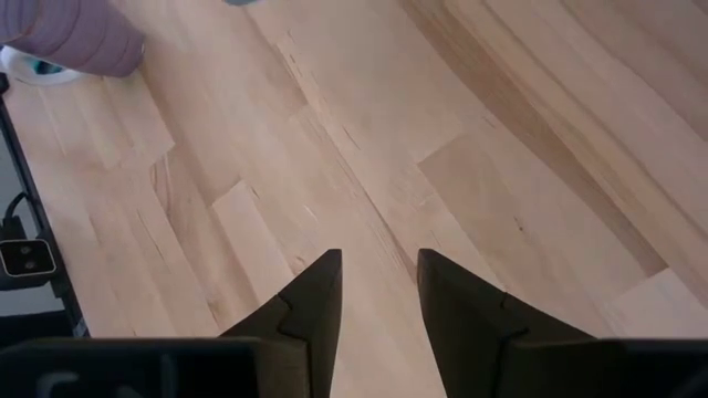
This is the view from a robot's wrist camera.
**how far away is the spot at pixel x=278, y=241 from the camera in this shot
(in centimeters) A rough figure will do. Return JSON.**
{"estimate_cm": 32}

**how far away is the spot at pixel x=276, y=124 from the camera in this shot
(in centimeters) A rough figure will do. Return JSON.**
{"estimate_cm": 33}

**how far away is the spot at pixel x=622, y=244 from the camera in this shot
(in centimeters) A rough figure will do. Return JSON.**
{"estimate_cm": 24}

